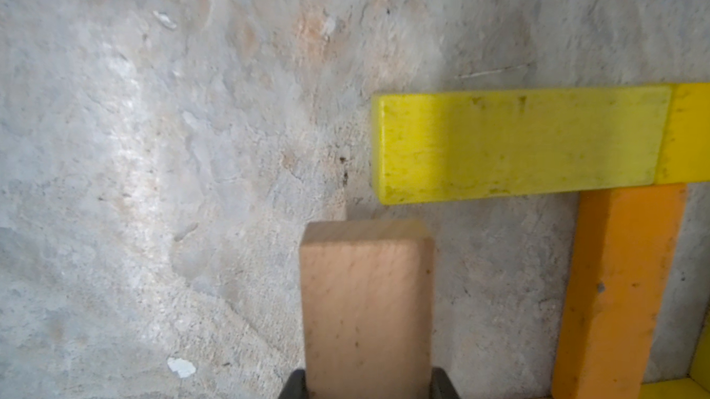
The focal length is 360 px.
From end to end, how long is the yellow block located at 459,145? 92 mm
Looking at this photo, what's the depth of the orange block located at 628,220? 118 mm
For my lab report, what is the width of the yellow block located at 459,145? 30 mm
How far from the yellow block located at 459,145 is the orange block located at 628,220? 66 mm
